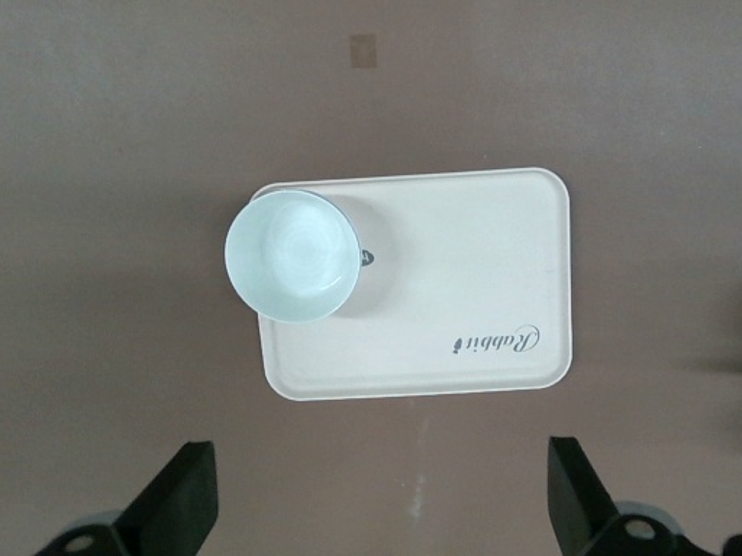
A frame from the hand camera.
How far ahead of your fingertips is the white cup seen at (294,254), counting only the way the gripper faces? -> To be level with the white cup seen at (294,254), the gripper must still advance 376 mm.
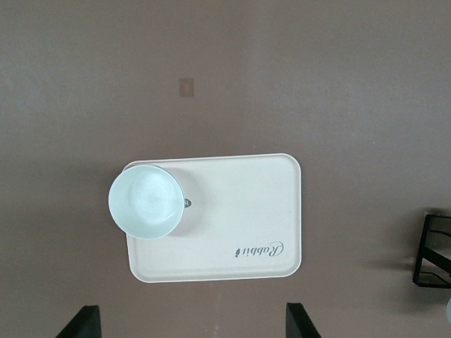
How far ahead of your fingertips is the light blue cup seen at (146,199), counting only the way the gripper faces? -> To be level with the light blue cup seen at (146,199), the gripper must still advance 376 mm.
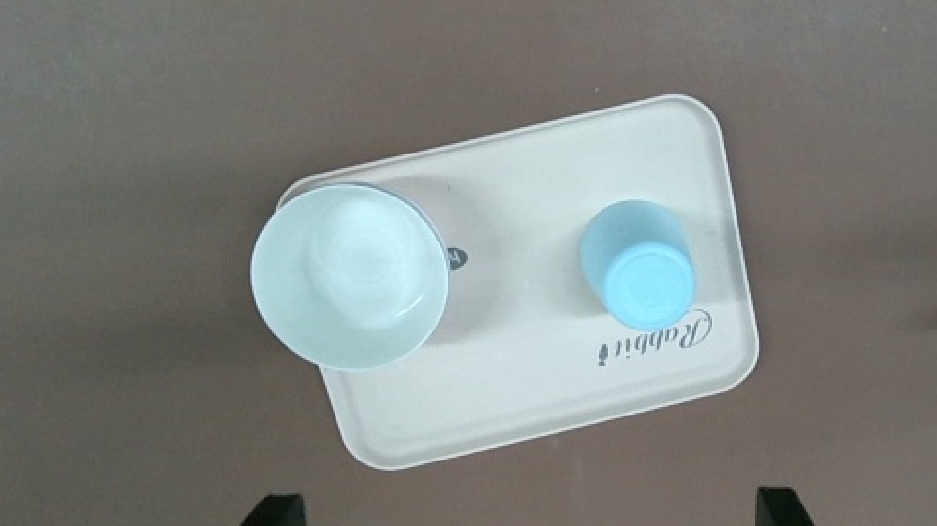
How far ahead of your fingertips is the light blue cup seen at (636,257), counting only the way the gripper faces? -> To be level with the light blue cup seen at (636,257), the gripper must still advance 281 mm.
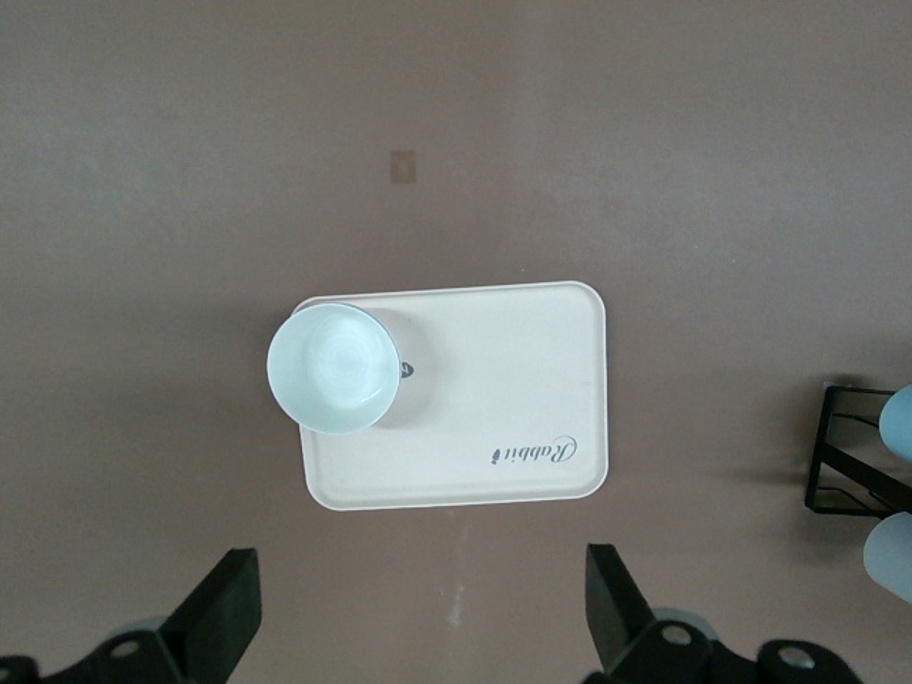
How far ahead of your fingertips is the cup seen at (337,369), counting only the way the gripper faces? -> To be level with the cup seen at (337,369), the gripper must still advance 377 mm.
